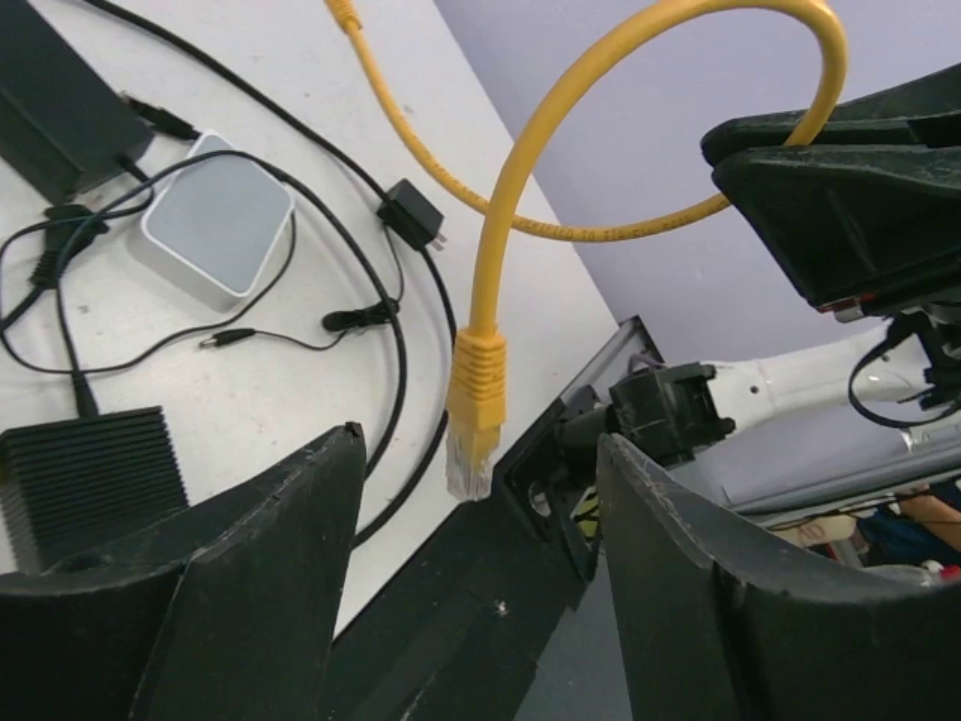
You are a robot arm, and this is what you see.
Please estimate how far the yellow plug at pixel (478, 368) lies from the black adapter brick at pixel (89, 484).
1. 226 millimetres 2. 142 millimetres
Answer: 1.
Does the yellow plug at pixel (478, 368) fit in 30 millimetres of space side to side?
1. No 2. Yes
Answer: 2.
Quick one: depth of the black adapter brick at pixel (89, 484)?
1. 279 millimetres 2. 94 millimetres 3. 162 millimetres
Answer: 1.
